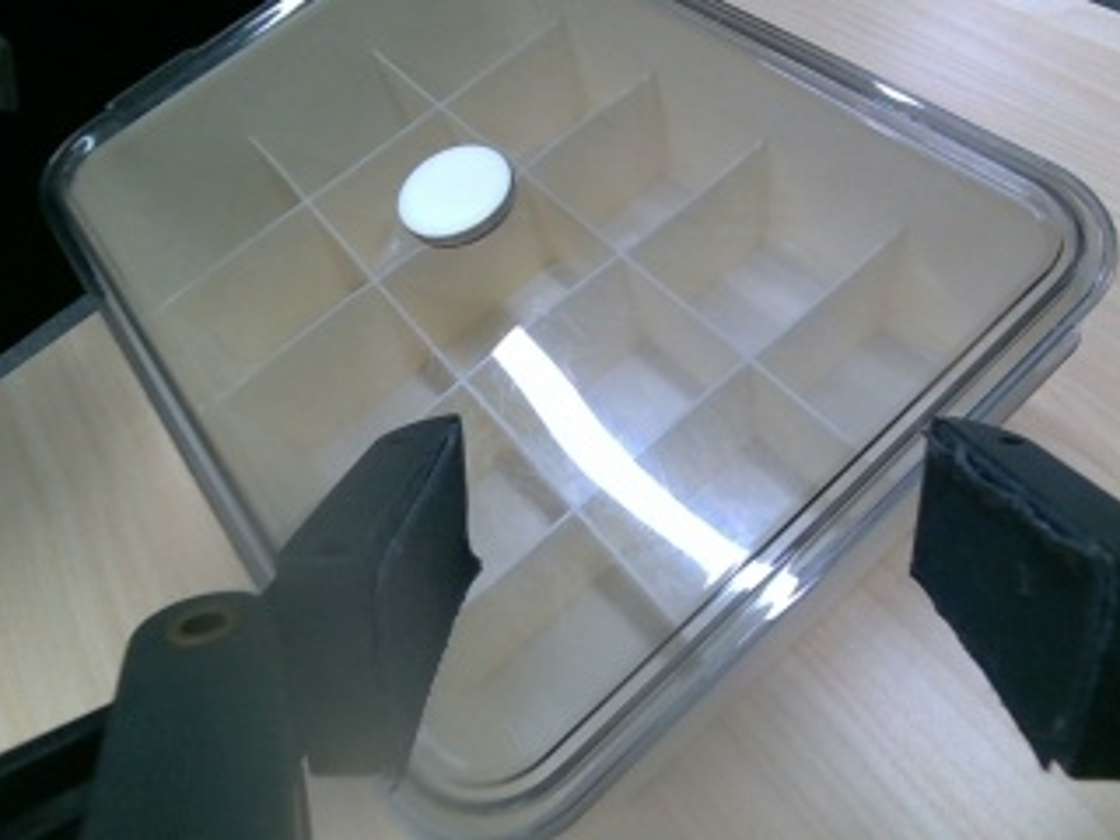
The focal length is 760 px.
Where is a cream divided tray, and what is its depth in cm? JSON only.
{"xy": [782, 271], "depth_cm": 27.7}
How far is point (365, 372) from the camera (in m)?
0.27
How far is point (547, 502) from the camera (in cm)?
25.5
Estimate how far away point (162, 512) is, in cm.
29.0
